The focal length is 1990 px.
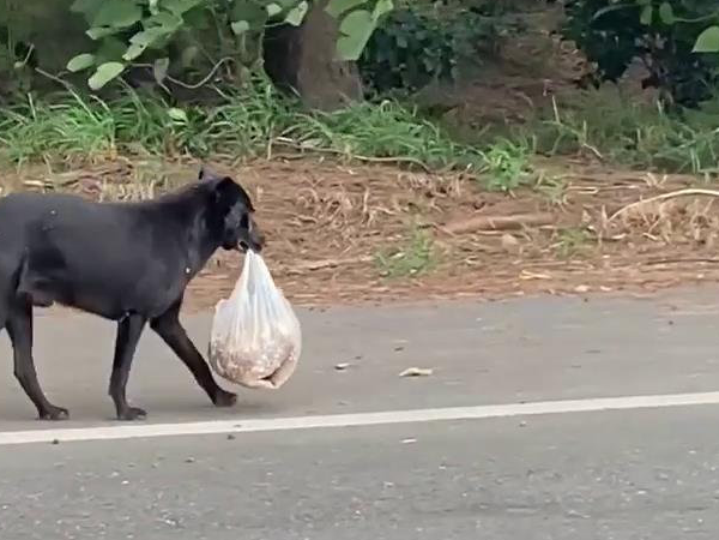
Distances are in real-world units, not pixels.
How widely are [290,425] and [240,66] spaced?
5.66 m

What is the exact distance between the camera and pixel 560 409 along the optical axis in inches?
265

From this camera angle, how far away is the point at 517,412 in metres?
6.70

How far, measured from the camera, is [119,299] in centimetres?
649

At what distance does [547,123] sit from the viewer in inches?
501

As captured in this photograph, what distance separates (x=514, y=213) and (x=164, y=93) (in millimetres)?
2728

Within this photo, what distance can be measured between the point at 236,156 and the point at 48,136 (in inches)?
41.9

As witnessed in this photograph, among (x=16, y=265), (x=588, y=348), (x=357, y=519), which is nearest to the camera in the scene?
(x=357, y=519)

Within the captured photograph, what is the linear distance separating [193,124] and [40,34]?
5.86 ft

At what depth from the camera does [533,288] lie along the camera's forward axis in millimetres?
9045

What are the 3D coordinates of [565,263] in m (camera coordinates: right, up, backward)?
(0.98, 0.03, -9.54)

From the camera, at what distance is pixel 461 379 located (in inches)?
286

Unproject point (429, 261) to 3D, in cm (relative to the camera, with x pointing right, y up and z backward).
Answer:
(33, 4, -952)

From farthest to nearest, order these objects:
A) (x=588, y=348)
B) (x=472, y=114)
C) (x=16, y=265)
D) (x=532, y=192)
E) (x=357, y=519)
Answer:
(x=472, y=114) > (x=532, y=192) > (x=588, y=348) > (x=16, y=265) > (x=357, y=519)

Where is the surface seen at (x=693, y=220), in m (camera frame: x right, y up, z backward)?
(1.67, 0.25, -10.07)

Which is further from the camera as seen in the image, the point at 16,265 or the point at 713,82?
the point at 713,82

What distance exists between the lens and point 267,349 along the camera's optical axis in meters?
6.59

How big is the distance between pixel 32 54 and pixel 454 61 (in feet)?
11.1

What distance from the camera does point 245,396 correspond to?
707 cm

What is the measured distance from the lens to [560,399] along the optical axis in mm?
6903

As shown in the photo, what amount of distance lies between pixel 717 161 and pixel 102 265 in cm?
580

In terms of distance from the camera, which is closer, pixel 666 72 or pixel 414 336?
pixel 414 336

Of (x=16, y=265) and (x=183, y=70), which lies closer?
(x=16, y=265)
